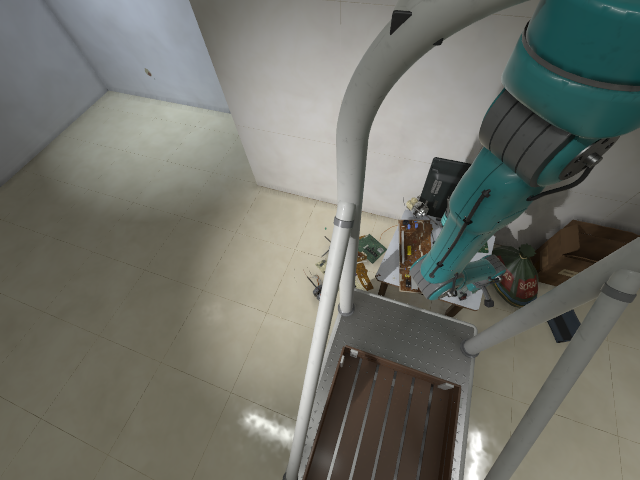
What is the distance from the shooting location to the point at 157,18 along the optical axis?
195.5 centimetres

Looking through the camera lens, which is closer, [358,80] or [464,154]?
[358,80]

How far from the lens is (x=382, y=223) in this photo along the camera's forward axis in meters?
1.817

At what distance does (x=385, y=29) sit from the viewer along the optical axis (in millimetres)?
349

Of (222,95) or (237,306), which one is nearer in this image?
(237,306)

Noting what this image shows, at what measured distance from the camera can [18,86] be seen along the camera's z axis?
7.019ft

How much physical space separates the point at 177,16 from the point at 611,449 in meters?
3.151

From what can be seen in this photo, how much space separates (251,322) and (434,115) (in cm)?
128.7

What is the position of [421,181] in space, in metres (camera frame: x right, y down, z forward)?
(0.508, -0.293, 1.492)

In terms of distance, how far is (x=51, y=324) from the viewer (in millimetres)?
1626

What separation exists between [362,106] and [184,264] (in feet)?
5.335

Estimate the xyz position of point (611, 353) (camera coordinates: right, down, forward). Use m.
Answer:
(1.346, 0.524, 1.376)

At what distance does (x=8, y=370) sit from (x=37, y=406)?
28.7 centimetres

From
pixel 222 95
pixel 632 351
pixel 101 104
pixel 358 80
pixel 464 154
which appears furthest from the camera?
pixel 101 104

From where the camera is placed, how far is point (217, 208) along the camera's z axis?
1959 mm

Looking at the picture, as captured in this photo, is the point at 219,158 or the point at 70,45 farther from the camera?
the point at 70,45

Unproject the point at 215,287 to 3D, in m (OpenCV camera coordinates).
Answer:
(-0.587, 0.267, 1.674)

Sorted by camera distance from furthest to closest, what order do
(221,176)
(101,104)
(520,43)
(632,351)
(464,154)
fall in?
(101,104), (221,176), (632,351), (464,154), (520,43)

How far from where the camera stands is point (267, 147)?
66.01 inches

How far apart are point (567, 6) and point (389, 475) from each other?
1.245 m

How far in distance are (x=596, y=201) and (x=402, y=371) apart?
1079 millimetres

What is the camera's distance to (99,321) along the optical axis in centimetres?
161.7

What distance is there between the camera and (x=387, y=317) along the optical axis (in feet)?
4.228
